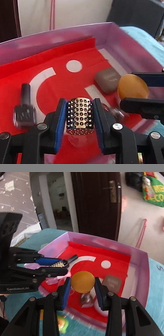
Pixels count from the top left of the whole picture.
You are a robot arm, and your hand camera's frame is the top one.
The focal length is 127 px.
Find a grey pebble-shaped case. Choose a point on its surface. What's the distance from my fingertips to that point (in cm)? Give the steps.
Where the fingertips would meet: at (78, 103), depth ~ 13.1 cm
Grey pebble-shaped case: at (107, 80), depth ~ 22.6 cm
Forward = object depth - fingertip depth = 22.6 - 13.1 = 9.5 cm
Right of the fingertips ~ 5.3 cm
Down from the fingertips ~ -1.7 cm
Distance = sqrt(forward**2 + right**2 + down**2) = sqrt(9.5**2 + 5.3**2 + (-1.7)**2) = 11.0 cm
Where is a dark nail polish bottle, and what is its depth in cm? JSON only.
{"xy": [25, 109], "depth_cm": 16.8}
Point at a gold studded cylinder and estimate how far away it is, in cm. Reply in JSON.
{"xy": [79, 115], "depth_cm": 10.5}
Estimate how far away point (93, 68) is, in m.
0.265
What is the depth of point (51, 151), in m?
0.066
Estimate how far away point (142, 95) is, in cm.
12.2
